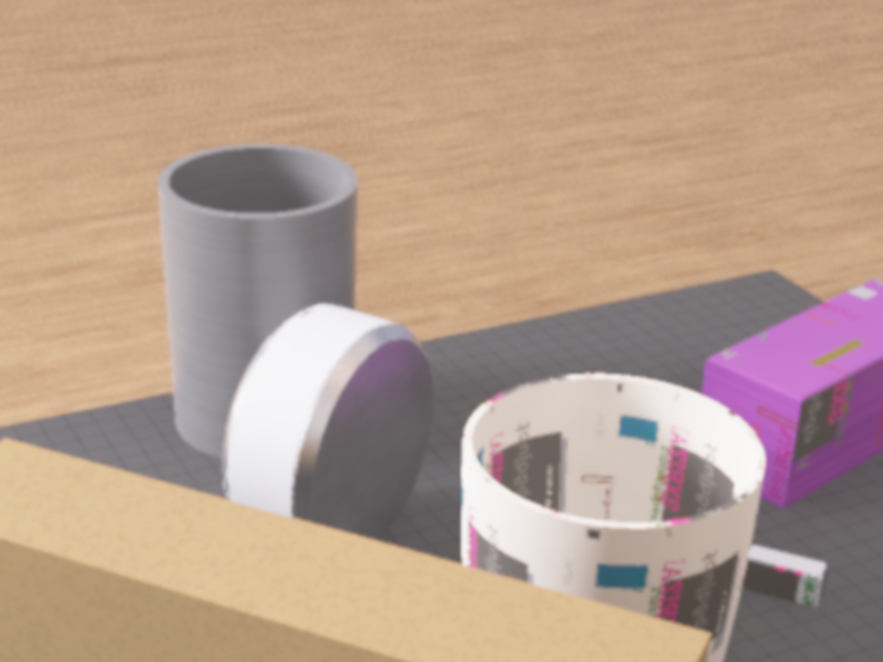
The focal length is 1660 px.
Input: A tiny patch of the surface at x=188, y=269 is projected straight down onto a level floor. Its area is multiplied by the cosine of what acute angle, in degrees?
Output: 89°
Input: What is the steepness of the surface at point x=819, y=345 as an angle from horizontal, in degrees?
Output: 0°
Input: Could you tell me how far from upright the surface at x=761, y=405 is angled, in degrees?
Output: 0°
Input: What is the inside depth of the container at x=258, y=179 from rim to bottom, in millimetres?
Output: 98 millimeters
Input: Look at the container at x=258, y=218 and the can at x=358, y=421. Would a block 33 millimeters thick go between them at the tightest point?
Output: no
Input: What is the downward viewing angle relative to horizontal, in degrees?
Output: 27°
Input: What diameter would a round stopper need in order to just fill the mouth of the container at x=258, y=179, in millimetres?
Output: 66 millimeters
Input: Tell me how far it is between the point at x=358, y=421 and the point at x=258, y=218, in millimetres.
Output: 88 millimeters
